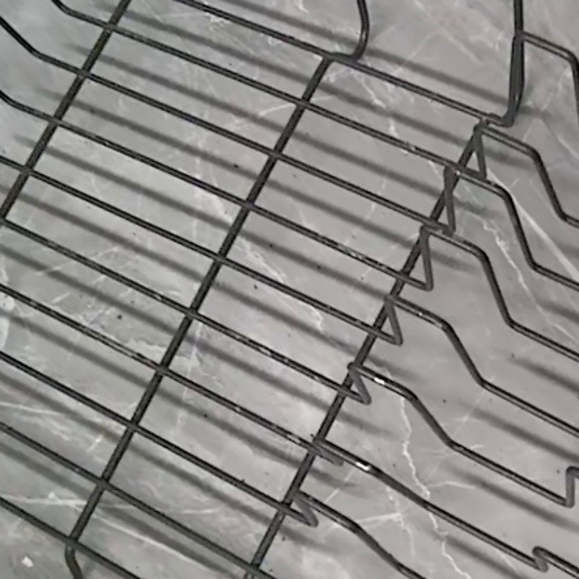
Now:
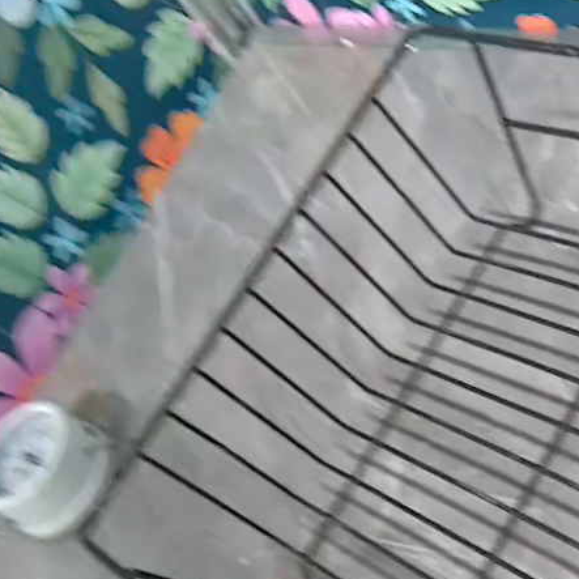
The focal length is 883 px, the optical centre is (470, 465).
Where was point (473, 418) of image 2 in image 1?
[105, 242]
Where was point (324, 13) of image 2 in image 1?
out of view
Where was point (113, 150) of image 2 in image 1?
out of view
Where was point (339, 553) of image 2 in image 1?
out of view
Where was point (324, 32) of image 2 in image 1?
out of view
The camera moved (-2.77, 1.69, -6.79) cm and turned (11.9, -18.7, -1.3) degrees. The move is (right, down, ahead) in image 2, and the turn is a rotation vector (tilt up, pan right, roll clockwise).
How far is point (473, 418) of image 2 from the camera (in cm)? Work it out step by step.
Match in image 1: (105, 242)
Lens distortion: small, but non-square pixels can throw off triangulation
Estimated depth ≈ 52.6 cm
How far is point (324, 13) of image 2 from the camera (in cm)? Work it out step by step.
Match in image 1: out of view, so can't triangulate
Estimated depth ≈ 79.2 cm
